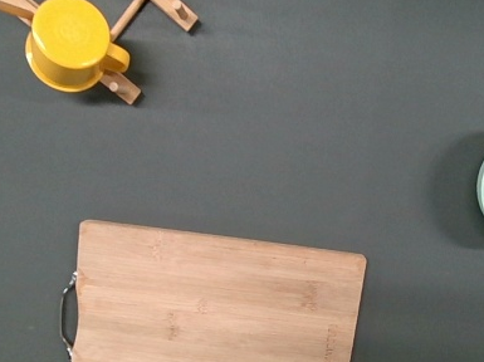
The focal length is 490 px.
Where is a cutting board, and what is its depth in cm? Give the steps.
Location: (223, 333)
Opposite edges: (78, 315), (350, 350)
Span in pixels = √((350 - 78)² + (350 - 315)²) = 274 px
Actual span ≈ 32.4 cm
Depth = focal length · actual span / span in pixels = 490 · 32.4 / 274 = 57.9 cm
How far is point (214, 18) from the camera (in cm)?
53.2
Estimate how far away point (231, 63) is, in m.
0.539
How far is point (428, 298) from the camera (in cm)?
57.5
